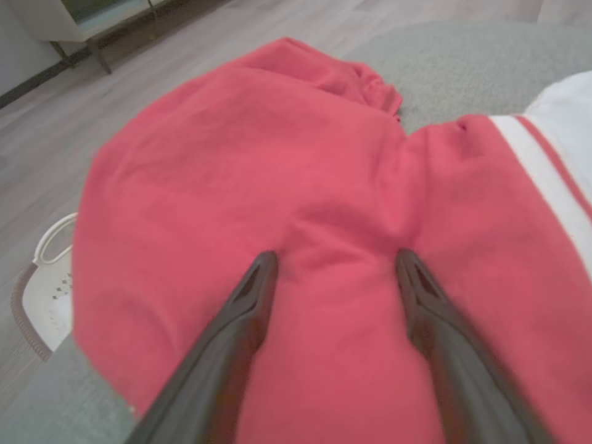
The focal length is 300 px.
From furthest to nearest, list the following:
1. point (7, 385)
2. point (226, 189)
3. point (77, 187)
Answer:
point (77, 187), point (7, 385), point (226, 189)

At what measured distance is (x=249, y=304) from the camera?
0.266 ft

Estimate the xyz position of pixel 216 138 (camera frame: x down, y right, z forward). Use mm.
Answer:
(-34, -32, 129)

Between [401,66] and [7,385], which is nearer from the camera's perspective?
[401,66]

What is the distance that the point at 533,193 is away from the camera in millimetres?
75

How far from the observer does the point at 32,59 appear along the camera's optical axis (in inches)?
55.73

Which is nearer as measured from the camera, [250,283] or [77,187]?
[250,283]

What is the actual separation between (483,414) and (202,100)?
14.7 cm

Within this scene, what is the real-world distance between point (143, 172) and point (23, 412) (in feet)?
0.34

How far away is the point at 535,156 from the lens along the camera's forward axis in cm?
8.1

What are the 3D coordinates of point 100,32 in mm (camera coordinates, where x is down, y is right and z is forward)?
(-737, -759, 1265)

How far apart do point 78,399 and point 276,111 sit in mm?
132

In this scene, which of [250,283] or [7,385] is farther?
[7,385]

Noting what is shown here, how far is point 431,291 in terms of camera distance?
0.08 metres

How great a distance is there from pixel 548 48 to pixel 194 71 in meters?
1.24

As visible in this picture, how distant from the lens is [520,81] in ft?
0.49

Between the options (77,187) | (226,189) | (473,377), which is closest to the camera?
(473,377)

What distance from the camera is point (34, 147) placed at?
108.5cm

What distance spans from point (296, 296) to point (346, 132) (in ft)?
0.21

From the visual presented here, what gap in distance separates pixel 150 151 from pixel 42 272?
48.8cm

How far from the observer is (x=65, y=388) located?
4.66 inches

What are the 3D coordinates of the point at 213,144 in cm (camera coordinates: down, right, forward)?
(-3.1, -3.3, 12.9)

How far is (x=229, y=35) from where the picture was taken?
4.511 ft
